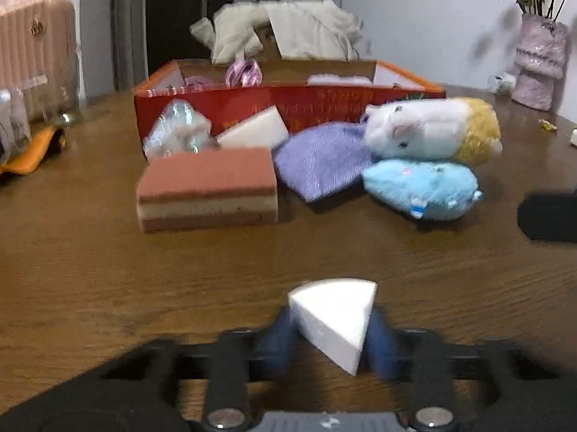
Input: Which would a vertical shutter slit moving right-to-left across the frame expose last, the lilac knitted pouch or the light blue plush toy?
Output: the lilac knitted pouch
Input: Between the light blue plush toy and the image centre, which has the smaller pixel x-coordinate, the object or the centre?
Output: the centre
